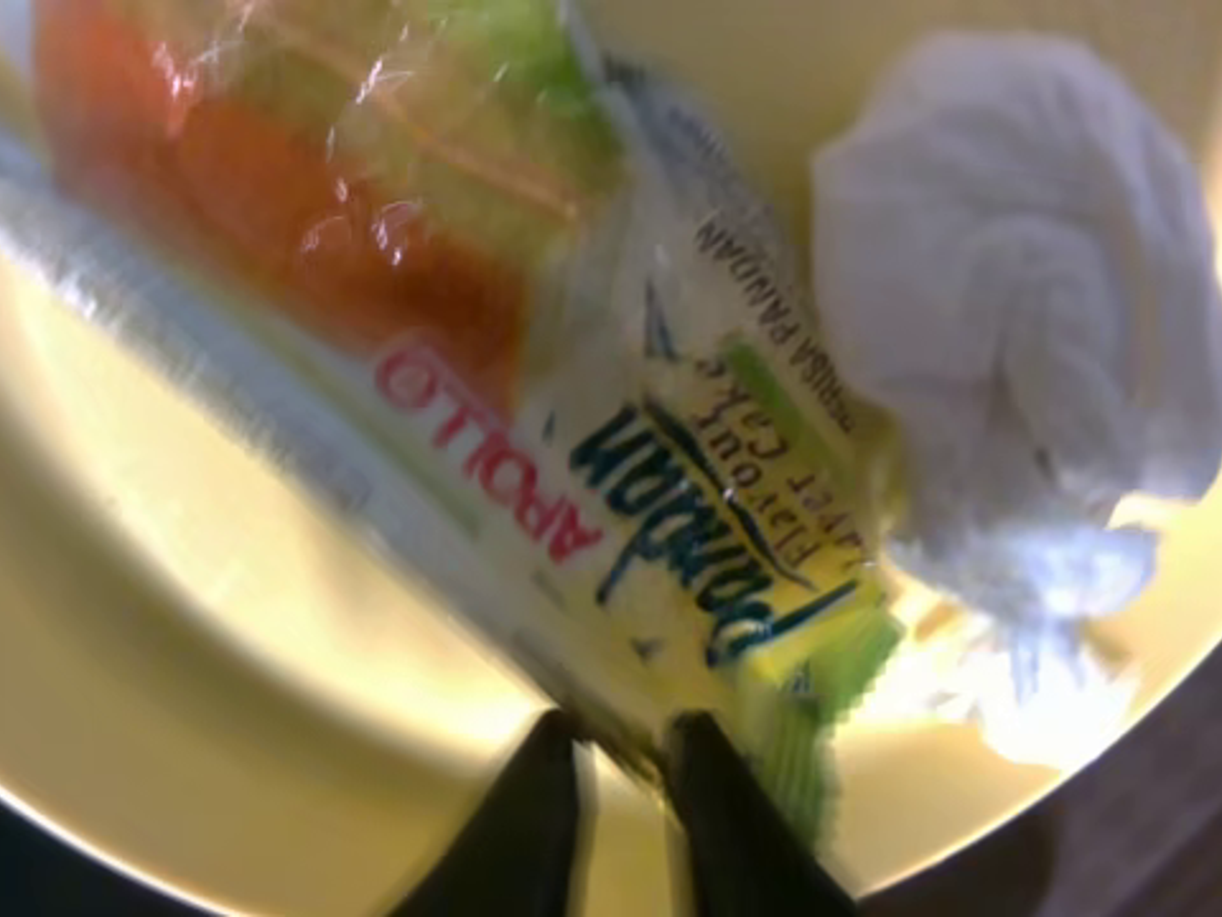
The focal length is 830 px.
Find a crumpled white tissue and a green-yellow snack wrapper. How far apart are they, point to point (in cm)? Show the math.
Crumpled white tissue: at (1045, 334), depth ≈ 9.3 cm
Green-yellow snack wrapper: at (663, 485), depth ≈ 9.2 cm
Gap across the image ≈ 4.7 cm
Depth gap = 9.3 - 9.2 = 0.1 cm
Straight-line distance = √(gap across the image² + depth gap²) = √(4.7² + 0.1²) = 4.7 cm
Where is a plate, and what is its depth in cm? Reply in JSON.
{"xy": [80, 587], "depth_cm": 8.9}
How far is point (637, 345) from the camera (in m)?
0.09
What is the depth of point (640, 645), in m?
0.10
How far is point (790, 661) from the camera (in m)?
0.10
